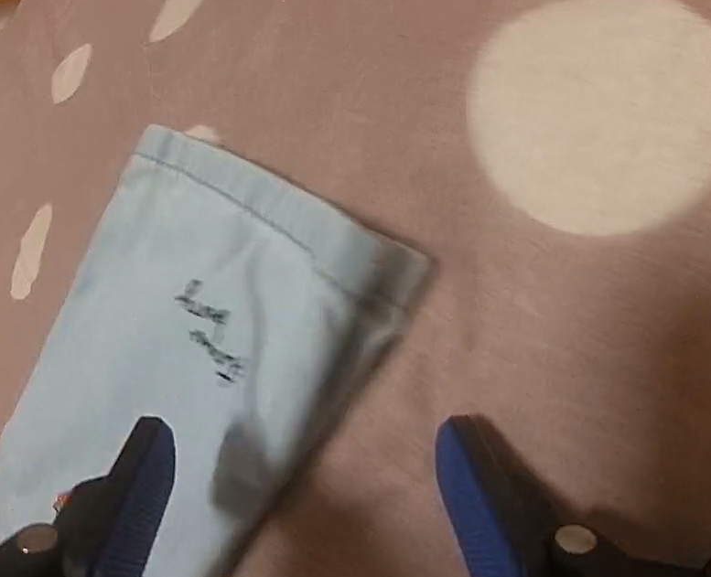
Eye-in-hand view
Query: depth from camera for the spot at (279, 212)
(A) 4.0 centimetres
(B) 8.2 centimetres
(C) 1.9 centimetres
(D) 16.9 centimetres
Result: D
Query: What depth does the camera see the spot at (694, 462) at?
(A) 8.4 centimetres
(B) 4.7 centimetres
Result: A
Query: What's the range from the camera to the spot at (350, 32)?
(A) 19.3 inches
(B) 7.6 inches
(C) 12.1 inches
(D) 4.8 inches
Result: B
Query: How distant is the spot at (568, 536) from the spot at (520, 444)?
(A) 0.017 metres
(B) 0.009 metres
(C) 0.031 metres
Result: C
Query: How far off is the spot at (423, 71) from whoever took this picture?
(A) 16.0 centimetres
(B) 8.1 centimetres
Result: A
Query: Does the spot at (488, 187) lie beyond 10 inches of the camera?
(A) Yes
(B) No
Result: B
